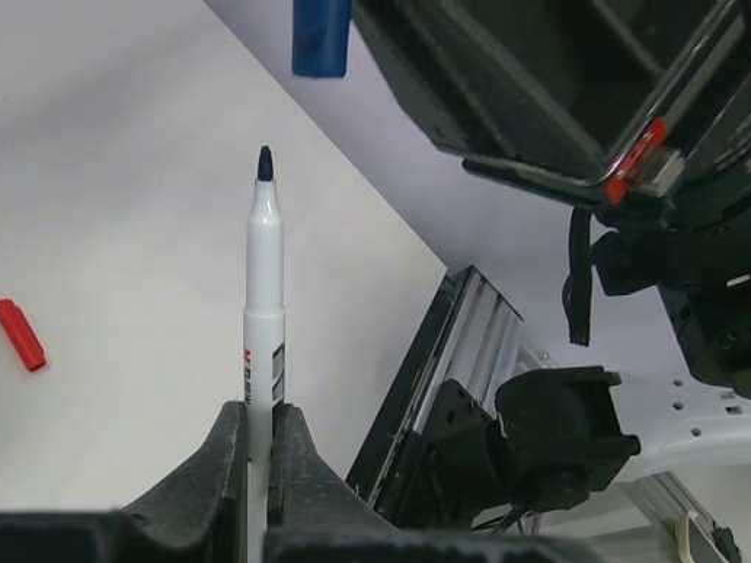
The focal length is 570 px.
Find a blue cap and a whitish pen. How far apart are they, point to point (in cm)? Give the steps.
Blue cap: pixel (319, 34), depth: about 10.4 cm
Whitish pen: pixel (262, 300), depth: about 12.7 cm
Difference in the image plane: about 4.9 cm
Depth difference = 12.7 - 10.4 = 2.3 cm
Distance = sqrt(difference in the image plane^2 + depth difference^2) = sqrt(4.9^2 + 2.3^2) = 5.4 cm
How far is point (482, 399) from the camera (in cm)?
55.4
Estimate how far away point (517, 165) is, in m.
0.144
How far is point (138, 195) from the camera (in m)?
0.409
